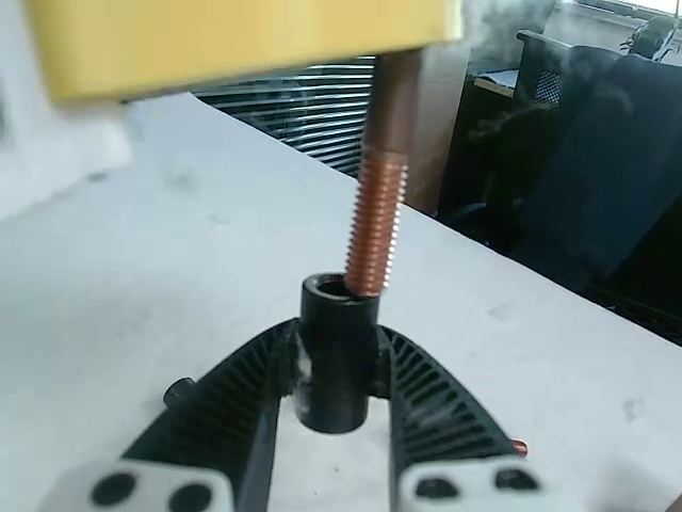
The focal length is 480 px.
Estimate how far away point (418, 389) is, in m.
0.11
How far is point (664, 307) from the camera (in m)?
0.57
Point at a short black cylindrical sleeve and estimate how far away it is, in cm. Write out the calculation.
Pixel: (336, 368)
Endpoints: (297, 349), (378, 359)
Size in pixels = √((378 - 297)² + (359 - 349)²) = 82 px
True size ≈ 2.1 cm
Depth = focal length × true size / size in pixels = 480 × 2.1 / 82 = 12.3 cm
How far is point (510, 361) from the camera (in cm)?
33.7
